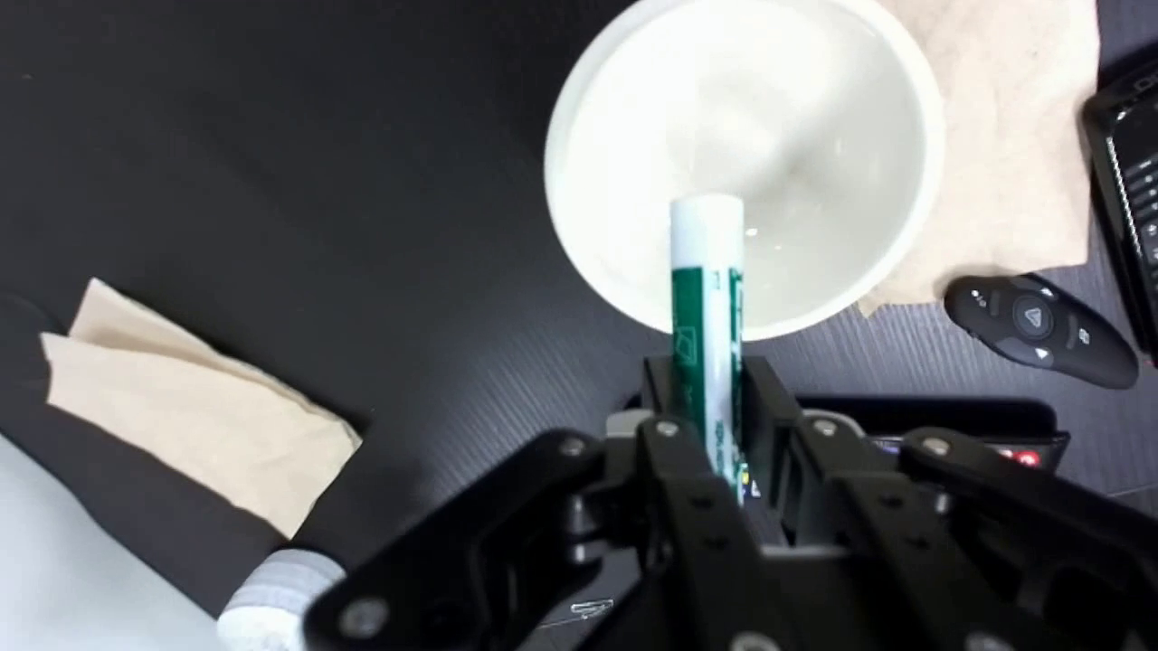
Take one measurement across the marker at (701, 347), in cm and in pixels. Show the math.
Physical size ≈ 1.6 cm
Endpoints: (673, 348), (741, 347)
Size in the image = √((741 − 673)² + (348 − 347)²) = 68 px
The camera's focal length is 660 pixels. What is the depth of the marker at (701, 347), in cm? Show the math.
Depth = focal length × physical size ÷ size in the image = 660 × 1.6 ÷ 68 = 15.5 cm
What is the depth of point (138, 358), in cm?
36.2
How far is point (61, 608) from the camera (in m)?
0.526
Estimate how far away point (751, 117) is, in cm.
26.3
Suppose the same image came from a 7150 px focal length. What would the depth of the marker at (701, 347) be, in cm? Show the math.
Depth = focal length × physical size ÷ size in the image = 7150 × 1.6 ÷ 68 = 168.2 cm
